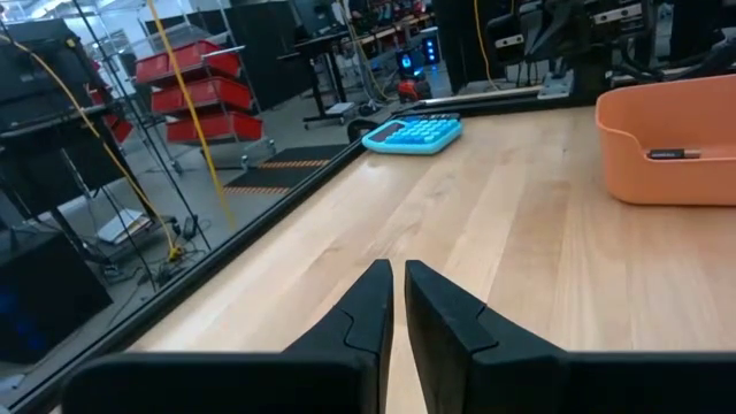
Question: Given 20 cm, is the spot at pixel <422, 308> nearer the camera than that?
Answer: yes

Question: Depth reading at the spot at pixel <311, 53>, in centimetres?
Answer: 415.8 cm

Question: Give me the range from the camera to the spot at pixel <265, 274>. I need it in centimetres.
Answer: 40.6 cm

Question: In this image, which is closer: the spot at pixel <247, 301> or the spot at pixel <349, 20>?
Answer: the spot at pixel <247, 301>

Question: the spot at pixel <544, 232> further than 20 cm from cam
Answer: yes

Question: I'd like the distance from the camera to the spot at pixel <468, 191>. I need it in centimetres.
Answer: 46.0 cm

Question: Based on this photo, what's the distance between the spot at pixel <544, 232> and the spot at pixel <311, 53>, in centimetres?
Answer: 428.7 cm

